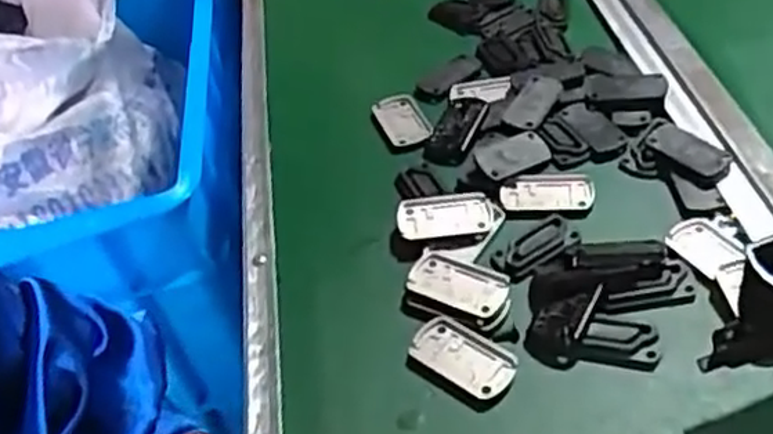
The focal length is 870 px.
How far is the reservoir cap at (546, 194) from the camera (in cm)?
50.1
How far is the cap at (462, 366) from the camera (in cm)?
41.9
